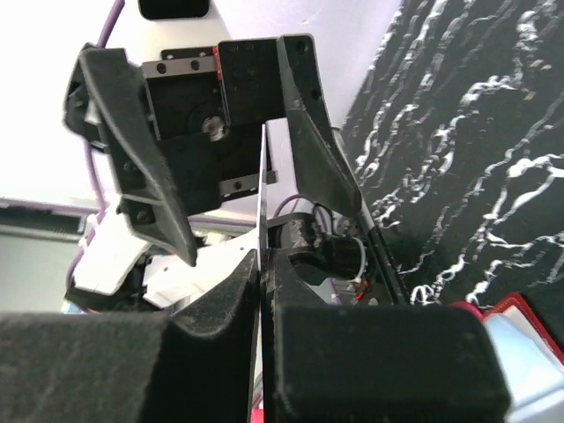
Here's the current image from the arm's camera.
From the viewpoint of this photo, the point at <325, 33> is 561 millimeters away.
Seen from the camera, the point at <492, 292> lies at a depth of 305 millimeters.
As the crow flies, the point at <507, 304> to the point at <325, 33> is 476 millimeters.
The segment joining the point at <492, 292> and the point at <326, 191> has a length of 215 millimeters.
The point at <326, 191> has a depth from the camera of 190 millimeters.
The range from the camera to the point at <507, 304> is 284 millimeters.
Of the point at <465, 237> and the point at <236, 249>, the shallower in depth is the point at <465, 237>.
